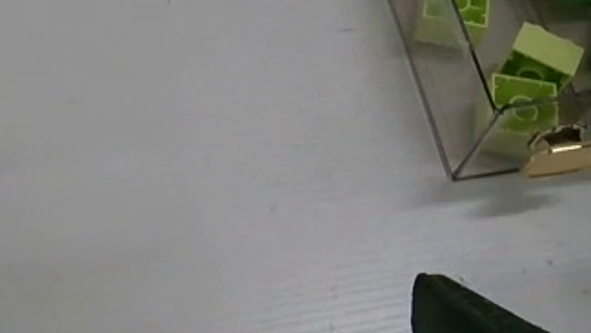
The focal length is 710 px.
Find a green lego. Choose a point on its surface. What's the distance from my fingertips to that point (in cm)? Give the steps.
Where the fingertips would meet: at (195, 289), depth ≈ 14.9 cm
Green lego: at (542, 55), depth ≈ 33.9 cm
Forward = object depth - fingertip depth = 33.9 - 14.9 = 19.0 cm
Right of the fingertips ≈ 15.9 cm
Down from the fingertips ≈ -9.1 cm
Straight-line distance = √(forward² + right² + down²) = √(19.0² + 15.9² + (-9.1)²) = 26.4 cm
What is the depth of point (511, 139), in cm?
31.4
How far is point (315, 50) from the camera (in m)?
0.376
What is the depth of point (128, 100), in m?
0.359
